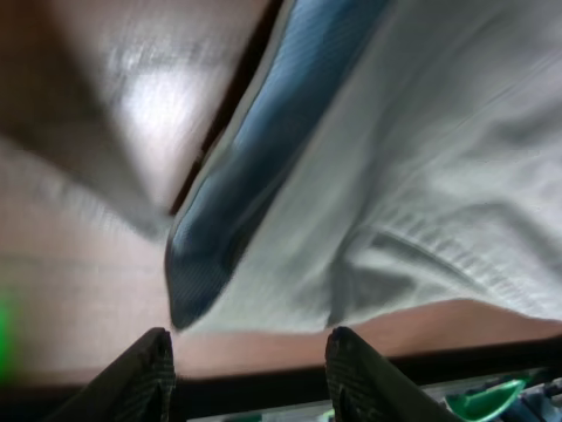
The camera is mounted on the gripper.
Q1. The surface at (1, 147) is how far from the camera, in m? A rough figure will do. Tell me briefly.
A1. Approximately 0.06 metres.

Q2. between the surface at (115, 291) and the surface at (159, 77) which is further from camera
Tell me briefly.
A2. Farther: the surface at (115, 291)

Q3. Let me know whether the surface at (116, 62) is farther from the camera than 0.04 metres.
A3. Yes

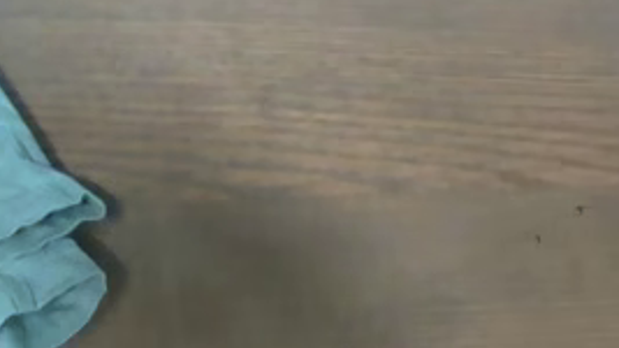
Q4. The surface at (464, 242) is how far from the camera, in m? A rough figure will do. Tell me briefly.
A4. Approximately 0.45 metres.

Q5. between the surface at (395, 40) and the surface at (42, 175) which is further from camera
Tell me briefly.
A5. Farther: the surface at (395, 40)

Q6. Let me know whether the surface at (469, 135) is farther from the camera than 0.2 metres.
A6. Yes

